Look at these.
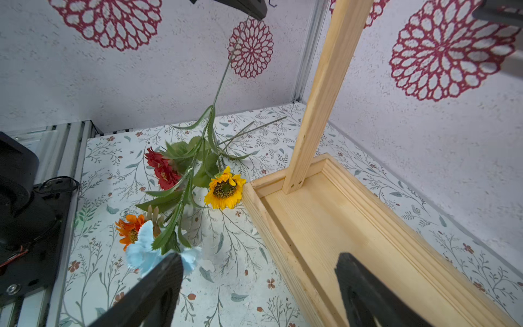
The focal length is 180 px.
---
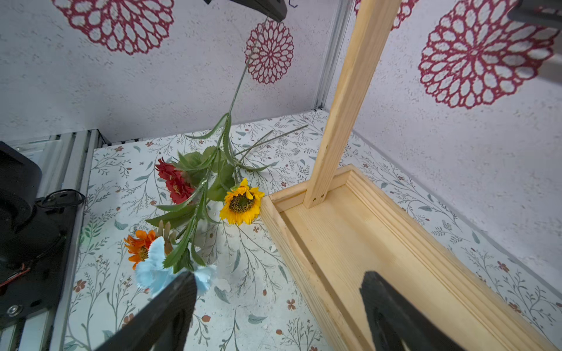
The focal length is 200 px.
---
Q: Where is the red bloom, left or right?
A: left
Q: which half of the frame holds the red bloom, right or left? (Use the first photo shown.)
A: left
